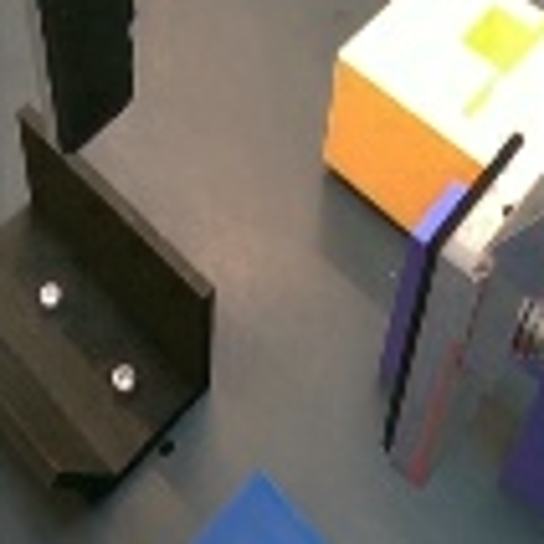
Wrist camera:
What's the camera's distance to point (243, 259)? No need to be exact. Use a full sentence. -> From where the picture was taken, point (243, 259) is about 0.40m away.
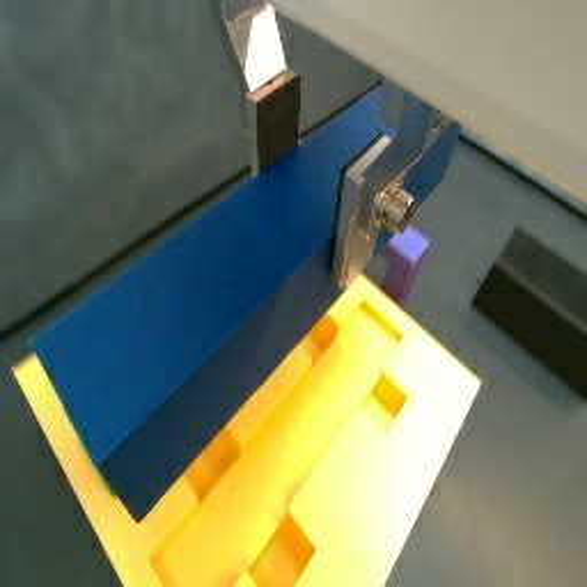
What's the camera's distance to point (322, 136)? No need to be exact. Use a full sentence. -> From where the picture was taken, point (322, 136) is about 0.16m away.
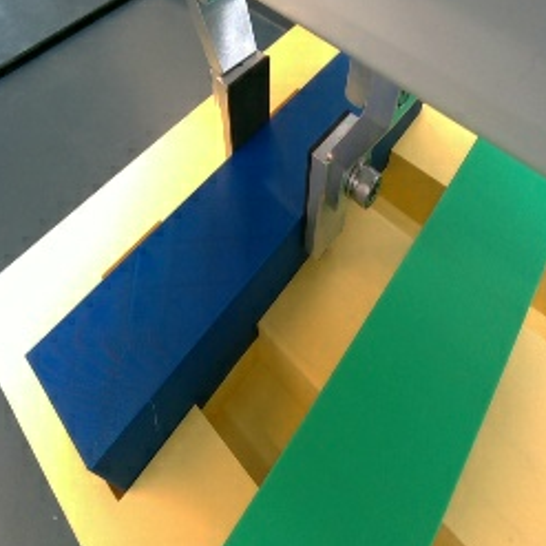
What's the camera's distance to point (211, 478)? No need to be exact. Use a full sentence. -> From where the picture was taken, point (211, 478) is about 0.11m away.
